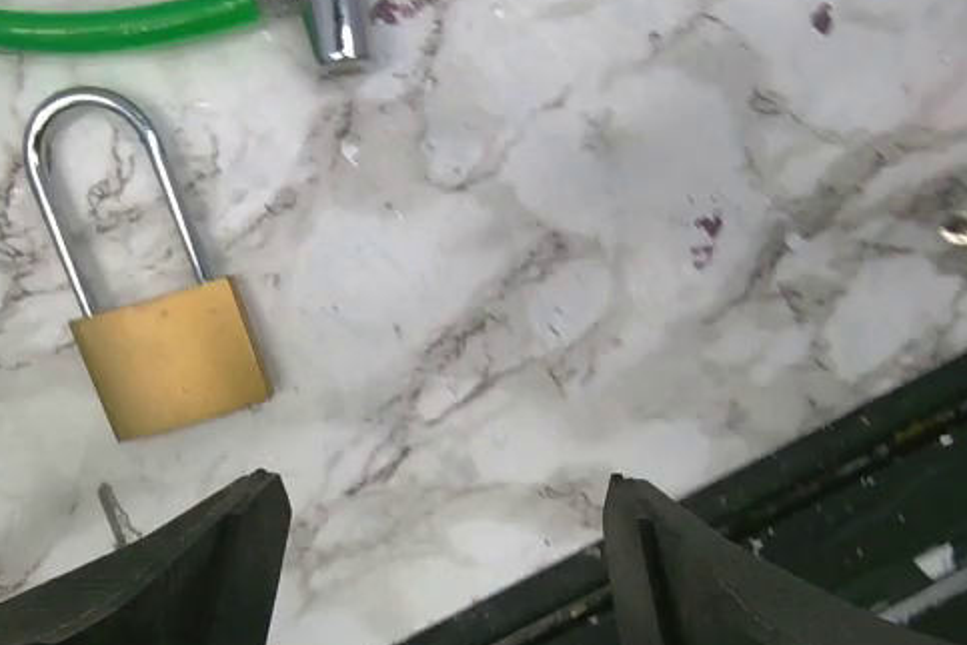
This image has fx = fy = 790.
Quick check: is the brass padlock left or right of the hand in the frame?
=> Left
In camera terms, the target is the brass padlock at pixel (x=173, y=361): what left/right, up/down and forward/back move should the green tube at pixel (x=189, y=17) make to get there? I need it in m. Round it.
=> 0.01m left; 0.11m down; 0.02m forward
